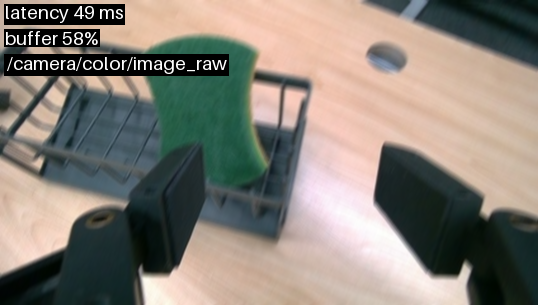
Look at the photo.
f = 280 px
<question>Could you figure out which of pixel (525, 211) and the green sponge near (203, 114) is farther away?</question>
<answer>Pixel (525, 211) is more distant.</answer>
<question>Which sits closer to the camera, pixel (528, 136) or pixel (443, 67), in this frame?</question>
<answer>Pixel (528, 136), I think.</answer>
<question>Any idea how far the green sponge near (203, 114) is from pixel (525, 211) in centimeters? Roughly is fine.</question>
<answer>Just about 30 cm.</answer>
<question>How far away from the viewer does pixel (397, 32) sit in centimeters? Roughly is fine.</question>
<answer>Looks like 37 cm.</answer>
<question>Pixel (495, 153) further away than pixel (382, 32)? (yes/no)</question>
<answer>No</answer>
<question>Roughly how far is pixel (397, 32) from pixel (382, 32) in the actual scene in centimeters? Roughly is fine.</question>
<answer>Looks like 2 cm.</answer>
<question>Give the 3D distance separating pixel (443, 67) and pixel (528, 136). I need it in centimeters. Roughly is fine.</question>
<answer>Best guess: 12 cm.</answer>
